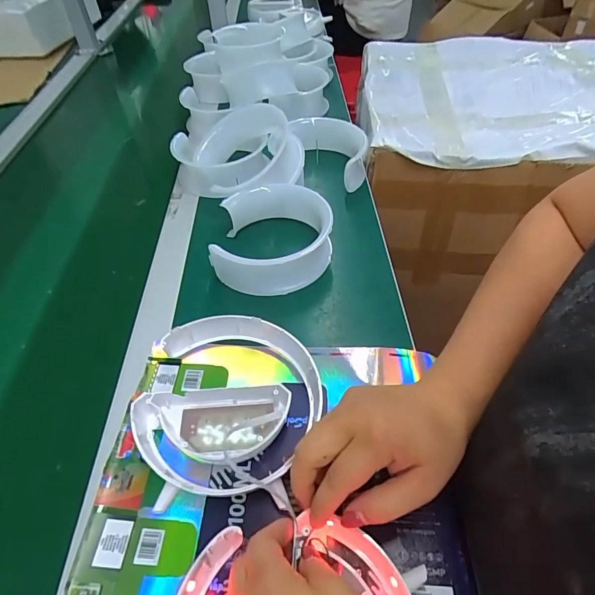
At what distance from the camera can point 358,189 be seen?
1.880 ft

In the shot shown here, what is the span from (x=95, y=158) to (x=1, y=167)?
32.9 cm

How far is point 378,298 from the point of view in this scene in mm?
449

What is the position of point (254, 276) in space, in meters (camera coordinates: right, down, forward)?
(-0.046, -0.023, 0.430)

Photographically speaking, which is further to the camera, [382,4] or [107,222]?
[382,4]

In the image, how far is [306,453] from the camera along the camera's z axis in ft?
0.877

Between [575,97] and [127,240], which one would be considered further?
[575,97]

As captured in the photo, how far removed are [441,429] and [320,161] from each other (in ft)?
1.677

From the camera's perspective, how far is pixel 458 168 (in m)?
0.575

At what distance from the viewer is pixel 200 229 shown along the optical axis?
0.529 meters

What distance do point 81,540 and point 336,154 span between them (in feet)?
1.926

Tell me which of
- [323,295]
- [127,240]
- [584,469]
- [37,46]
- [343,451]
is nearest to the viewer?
[584,469]

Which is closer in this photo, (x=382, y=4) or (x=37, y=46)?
(x=37, y=46)

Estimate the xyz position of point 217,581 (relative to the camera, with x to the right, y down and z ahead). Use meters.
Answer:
(-0.056, 0.197, 0.278)

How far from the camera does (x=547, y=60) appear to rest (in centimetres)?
76.1

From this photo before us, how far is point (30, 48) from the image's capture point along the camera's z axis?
990 mm

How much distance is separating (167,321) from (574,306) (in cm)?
43.7

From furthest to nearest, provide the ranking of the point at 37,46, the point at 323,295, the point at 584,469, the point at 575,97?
the point at 37,46 → the point at 575,97 → the point at 323,295 → the point at 584,469

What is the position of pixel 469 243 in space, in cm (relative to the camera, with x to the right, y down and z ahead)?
(27.8, -8.7, 64.7)

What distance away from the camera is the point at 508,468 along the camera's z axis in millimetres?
219

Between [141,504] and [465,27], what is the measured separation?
2.331m

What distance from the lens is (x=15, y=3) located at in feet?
3.294

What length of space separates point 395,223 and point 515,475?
48.3cm
